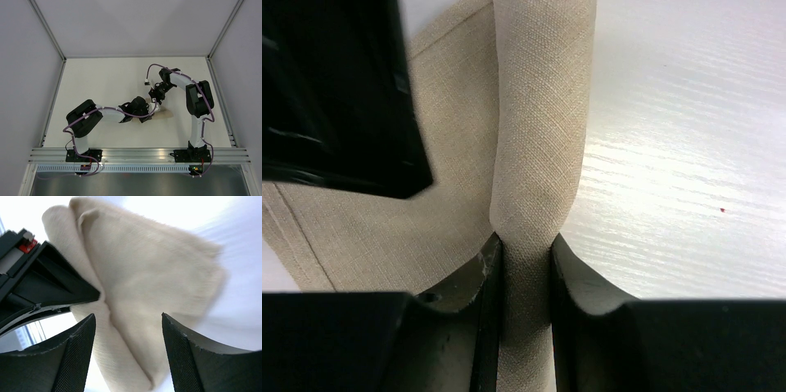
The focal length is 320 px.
### How far away from the fingertips is the napkin at x=540, y=122?
0.053 metres

